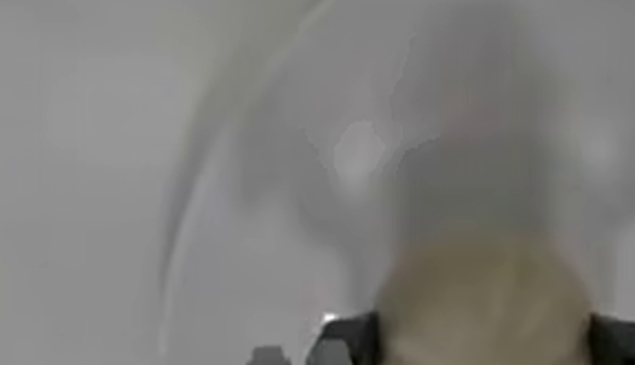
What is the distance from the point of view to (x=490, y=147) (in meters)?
0.24

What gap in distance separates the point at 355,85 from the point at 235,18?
5.1 centimetres

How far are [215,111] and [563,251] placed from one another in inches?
5.13

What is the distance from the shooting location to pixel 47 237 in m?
0.27

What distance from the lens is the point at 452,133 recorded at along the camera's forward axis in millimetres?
244

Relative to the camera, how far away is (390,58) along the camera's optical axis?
235 mm

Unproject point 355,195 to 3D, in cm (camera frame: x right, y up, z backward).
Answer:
(1.4, -0.4, -24.7)

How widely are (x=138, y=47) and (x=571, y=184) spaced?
157 millimetres

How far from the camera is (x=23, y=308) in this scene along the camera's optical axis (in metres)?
0.27

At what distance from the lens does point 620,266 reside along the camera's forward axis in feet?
0.80

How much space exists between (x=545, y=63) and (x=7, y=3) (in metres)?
0.18

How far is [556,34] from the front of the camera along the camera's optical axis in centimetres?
23.4

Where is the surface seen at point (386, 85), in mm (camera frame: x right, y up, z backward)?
(23, 32, -238)

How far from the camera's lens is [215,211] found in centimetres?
24.3

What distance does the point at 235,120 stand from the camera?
238 millimetres

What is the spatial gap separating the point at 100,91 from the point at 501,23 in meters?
0.14

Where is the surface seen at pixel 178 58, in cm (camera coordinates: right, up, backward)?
(-4.6, 4.3, -25.9)

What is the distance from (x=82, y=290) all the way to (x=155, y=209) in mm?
37
